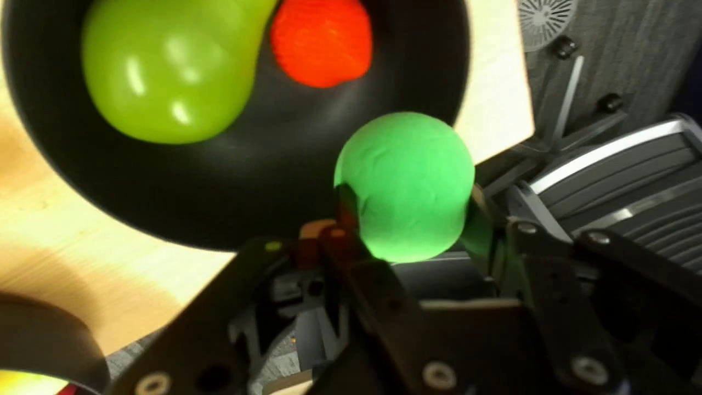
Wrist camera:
In three-dimensional space, how far apart are point [372, 95] and point [584, 216]? Answer in centimeters.
Answer:
About 98.2 cm.
In three-dimensional space, how far apart are point [338, 207] and point [436, 376]? Answer in centimeters.
Answer:
About 8.7 cm.
In three-dimensional space, how far apart are point [402, 366] and point [617, 154]? Answer in centimeters.
Answer:
About 118.5 cm.
distance from camera to point [436, 376]? Answer in centimeters.
Answer:
About 6.7 cm.
What distance separates point [617, 154] from the camera? Answer in centimeters.
Answer:
About 103.5 cm.
Estimate depth: point [338, 207]. Answer in centimeters.
Answer:
About 14.8 cm.
What is the distance between the camera and point [372, 95]? Answer in centimeters.
Answer:
About 23.0 cm.
